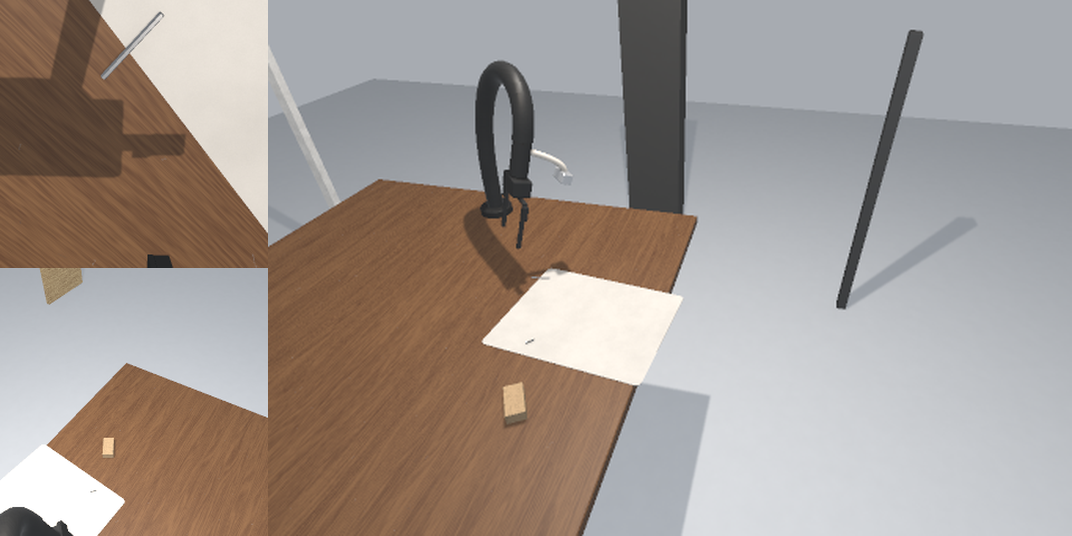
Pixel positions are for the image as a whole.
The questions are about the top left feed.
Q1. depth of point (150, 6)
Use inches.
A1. It's roughly 9.0 inches from the lens.

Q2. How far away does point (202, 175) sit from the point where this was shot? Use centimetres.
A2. Depth: 28.6 centimetres.

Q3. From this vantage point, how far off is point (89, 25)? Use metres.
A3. Depth: 0.233 metres.

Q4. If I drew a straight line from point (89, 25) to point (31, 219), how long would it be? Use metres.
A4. About 0.131 metres apart.

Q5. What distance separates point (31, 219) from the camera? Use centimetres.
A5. It's about 29.9 centimetres away.

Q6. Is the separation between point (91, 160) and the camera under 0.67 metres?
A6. Yes

